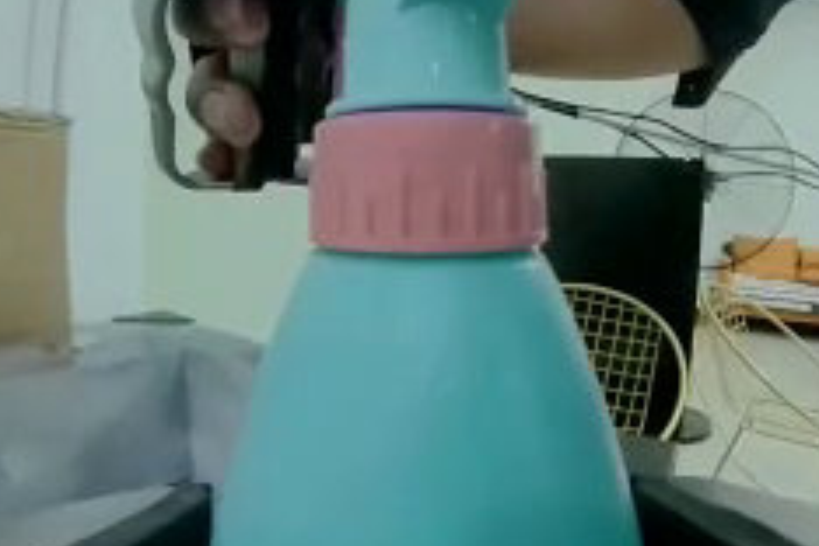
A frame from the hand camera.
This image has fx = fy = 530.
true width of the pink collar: 0.8 inches
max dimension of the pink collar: 1.4 inches
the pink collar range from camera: 3.1 inches
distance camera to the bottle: 2.7 inches
